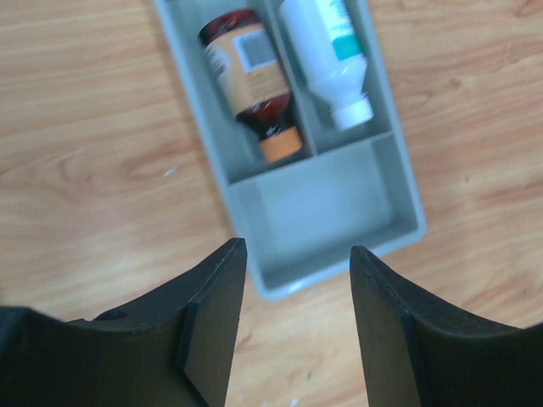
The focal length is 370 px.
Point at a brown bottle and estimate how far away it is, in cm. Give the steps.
Location: (232, 37)
Edge pixels: (226, 98), (284, 73)
Size in the image = sqrt((284 - 226)^2 + (98 - 73)^2) = 63 px
True size: about 4.2 cm
Depth = focal length * true size / size in the image = 370 * 4.2 / 63 = 24.7 cm
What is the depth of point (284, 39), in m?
0.289
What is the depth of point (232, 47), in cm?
23.5
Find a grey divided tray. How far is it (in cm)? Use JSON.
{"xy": [325, 201], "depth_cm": 30.5}
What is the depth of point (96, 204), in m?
0.261
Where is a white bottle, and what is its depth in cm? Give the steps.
Location: (333, 61)
Edge pixels: (302, 69), (359, 47)
Size in the image = sqrt((359 - 302)^2 + (69 - 47)^2) = 61 px
True size: about 4.3 cm
Depth = focal length * true size / size in the image = 370 * 4.3 / 61 = 26.1 cm
